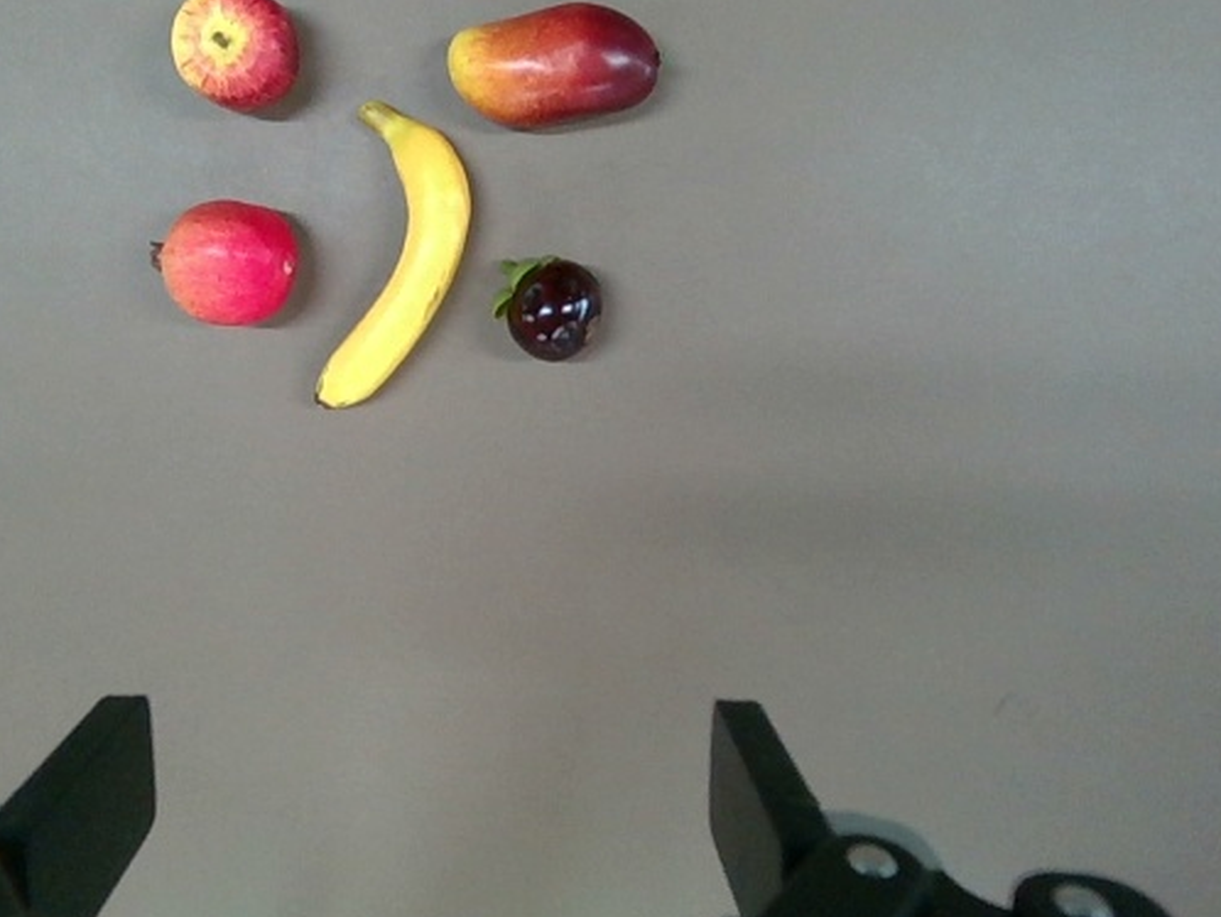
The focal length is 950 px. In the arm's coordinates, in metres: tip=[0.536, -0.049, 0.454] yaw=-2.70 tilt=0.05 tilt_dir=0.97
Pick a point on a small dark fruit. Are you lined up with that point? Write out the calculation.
Small dark fruit: pixel (550, 300)
Where the gripper would land: (507, 405)
Error right in the picture ≈ 0.028 m
Error up in the picture ≈ 0.069 m
Picture right, in the arm's axes = (cos(yaw), sin(yaw)) = (cos(-2.70), sin(-2.70)) = (-0.904, -0.427)
Picture up, in the arm's axes = (-sin(yaw), cos(yaw)) = (0.427, -0.904)
Move = error right · picture right + error up · picture up = 0.028 · (-0.904, -0.427) + 0.069 · (0.427, -0.904) = (0.004, -0.074) m
Target = tip + move = (0.536, -0.049) + (0.004, -0.074) = (0.540, -0.123) m
Distance to move = √(0.004² + (-0.074)²) = 0.074 m
Lined up (within 0.02 m)? 0.074 ≥ 0.02, so no
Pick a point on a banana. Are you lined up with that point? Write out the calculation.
Banana: pixel (388, 332)
Where the gripper would land: (507, 405)
Error right in the picture ≈ -0.070 m
Error up in the picture ≈ 0.051 m
Picture right, in the arm's axes = (cos(yaw), sin(yaw)) = (cos(-2.70), sin(-2.70)) = (-0.904, -0.427)
Picture up, in the arm's axes = (-sin(yaw), cos(yaw)) = (0.427, -0.904)
Move = error right · picture right + error up · picture up = -0.070 · (-0.904, -0.427) + 0.051 · (0.427, -0.904) = (0.085, -0.016) m
Target = tip + move = (0.536, -0.049) + (0.085, -0.016) = (0.621, -0.065) m
Distance to move = √(0.085² + (-0.016)²) = 0.086 m
Lined up (within 0.02 m)? 0.086 ≥ 0.02, so no
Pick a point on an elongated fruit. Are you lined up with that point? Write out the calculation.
Elongated fruit: pixel (562, 62)
Where the gripper would land: (507, 405)
Error right in the picture ≈ 0.038 m
Error up in the picture ≈ 0.201 m
Picture right, in the arm's axes = (cos(yaw), sin(yaw)) = (cos(-2.70), sin(-2.70)) = (-0.904, -0.427)
Picture up, in the arm's axes = (-sin(yaw), cos(yaw)) = (0.427, -0.904)
Move = error right · picture right + error up · picture up = 0.038 · (-0.904, -0.427) + 0.201 · (0.427, -0.904) = (0.051, -0.198) m
Target = tip + move = (0.536, -0.049) + (0.051, -0.198) = (0.587, -0.247) m
Distance to move = √(0.051² + (-0.198)²) = 0.204 m
Lined up (within 0.02 m)? 0.204 ≥ 0.02, so no
